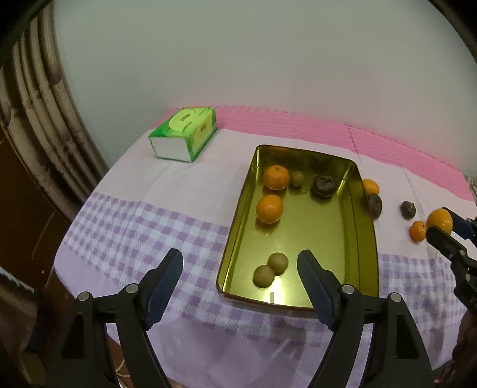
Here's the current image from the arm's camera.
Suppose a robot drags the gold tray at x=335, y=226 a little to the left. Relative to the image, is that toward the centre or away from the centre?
Toward the centre
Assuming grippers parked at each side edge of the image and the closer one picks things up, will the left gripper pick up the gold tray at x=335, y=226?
No
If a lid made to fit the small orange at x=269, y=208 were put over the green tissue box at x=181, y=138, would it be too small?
Yes
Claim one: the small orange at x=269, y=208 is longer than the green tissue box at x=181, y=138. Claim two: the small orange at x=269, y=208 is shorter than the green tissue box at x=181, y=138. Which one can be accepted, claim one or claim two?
Claim two
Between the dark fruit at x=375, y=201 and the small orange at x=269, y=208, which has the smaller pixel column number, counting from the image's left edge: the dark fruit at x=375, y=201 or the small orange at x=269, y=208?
The small orange
